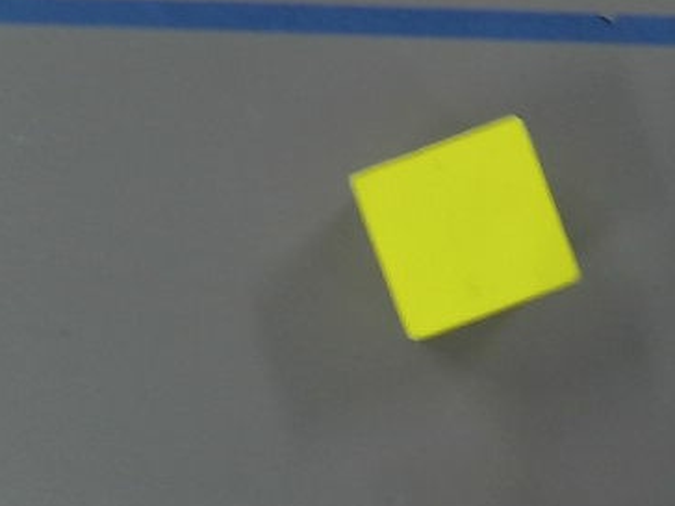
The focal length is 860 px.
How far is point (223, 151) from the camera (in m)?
0.286
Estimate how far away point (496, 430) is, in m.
0.288
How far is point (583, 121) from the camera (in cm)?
28.5
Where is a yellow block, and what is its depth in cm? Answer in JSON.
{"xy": [458, 212], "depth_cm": 23.6}
